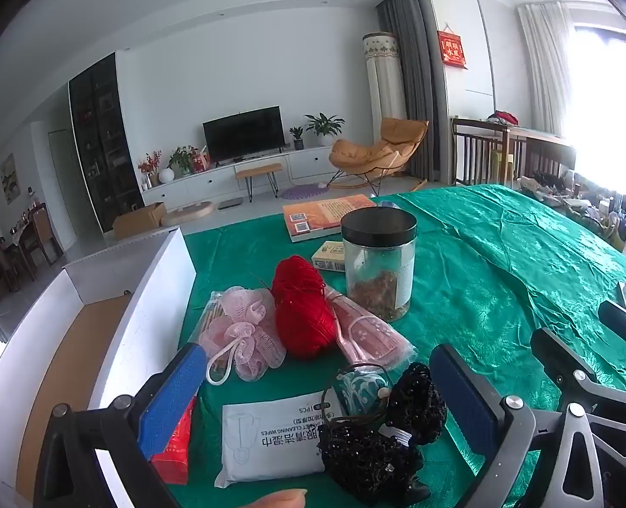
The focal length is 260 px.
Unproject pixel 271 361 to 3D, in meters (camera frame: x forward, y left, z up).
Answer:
(0.247, 0.042, -0.107)

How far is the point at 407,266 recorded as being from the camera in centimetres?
27.1

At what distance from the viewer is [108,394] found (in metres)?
0.135

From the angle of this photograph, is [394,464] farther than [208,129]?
No

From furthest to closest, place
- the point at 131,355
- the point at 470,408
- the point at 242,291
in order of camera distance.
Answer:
the point at 242,291 > the point at 131,355 > the point at 470,408

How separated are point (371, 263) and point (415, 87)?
2.776m

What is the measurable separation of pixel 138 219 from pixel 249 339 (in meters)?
2.860

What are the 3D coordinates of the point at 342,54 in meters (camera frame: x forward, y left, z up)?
(2.370, -0.320, 2.301)

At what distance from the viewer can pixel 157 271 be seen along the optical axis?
11.79 inches

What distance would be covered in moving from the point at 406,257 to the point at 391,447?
18.6 cm

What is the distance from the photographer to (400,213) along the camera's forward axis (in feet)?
0.953

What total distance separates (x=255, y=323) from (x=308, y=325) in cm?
5.3

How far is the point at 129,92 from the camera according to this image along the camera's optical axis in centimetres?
204.3

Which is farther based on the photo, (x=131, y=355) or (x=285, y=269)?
(x=285, y=269)

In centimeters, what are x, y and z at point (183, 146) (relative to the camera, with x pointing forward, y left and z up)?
(257.7, 147.8, 124.1)

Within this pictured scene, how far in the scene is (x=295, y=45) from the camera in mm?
2270

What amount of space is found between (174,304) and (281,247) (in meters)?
0.238

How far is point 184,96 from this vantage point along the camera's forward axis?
2.315m

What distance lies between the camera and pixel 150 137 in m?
2.423

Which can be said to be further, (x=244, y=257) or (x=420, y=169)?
(x=420, y=169)

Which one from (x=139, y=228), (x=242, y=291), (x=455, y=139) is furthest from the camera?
(x=139, y=228)

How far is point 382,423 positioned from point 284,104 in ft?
9.922

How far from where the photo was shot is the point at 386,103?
243.3 centimetres
